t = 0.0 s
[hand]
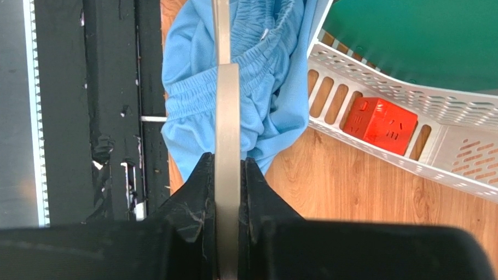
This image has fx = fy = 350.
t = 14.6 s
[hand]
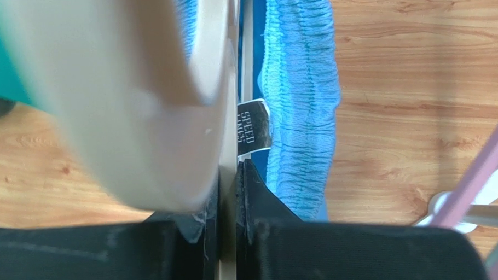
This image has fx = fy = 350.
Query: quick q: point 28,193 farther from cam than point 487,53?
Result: Yes.
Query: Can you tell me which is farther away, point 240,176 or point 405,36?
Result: point 405,36
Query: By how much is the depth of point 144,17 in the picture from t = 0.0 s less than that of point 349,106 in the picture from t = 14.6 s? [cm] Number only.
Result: 13.7
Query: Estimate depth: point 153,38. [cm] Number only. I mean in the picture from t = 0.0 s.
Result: 43.6
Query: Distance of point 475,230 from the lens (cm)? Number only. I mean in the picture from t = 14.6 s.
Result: 50.6
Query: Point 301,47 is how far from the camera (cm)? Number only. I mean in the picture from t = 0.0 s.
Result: 39.3
